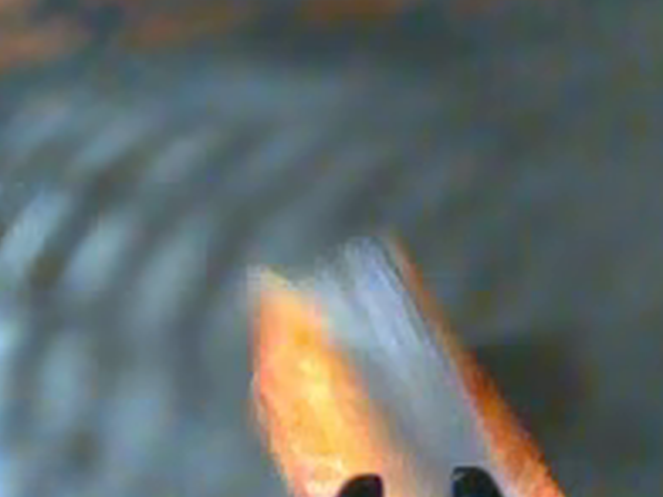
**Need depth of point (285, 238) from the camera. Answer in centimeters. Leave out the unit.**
24.5

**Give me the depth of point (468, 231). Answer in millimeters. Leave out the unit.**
239

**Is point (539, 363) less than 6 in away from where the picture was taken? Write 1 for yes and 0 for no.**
0

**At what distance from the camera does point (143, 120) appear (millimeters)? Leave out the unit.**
251

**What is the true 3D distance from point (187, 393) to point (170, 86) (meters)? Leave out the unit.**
0.068

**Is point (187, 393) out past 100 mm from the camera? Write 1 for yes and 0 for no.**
1

